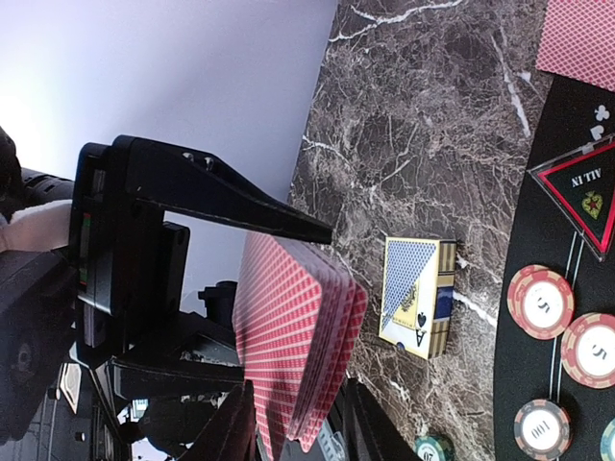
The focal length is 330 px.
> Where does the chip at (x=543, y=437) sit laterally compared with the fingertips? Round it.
Roughly 14 centimeters to the right for the chip at (x=543, y=437).
